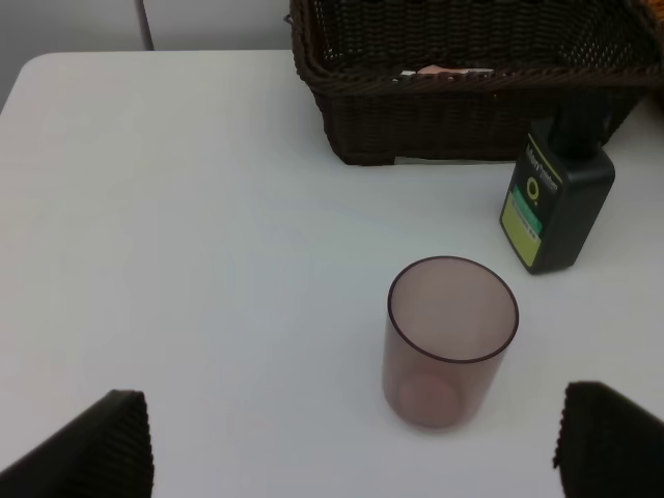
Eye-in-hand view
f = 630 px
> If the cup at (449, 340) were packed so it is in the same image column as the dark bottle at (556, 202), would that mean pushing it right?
yes
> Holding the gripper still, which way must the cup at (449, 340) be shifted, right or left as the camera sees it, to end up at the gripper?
left
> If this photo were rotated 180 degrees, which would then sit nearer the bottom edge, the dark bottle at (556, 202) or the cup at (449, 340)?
the dark bottle
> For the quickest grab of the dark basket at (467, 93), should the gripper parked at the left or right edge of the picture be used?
right
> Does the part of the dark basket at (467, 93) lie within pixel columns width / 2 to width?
yes
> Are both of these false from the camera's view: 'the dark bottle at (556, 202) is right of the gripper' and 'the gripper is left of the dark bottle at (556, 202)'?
no
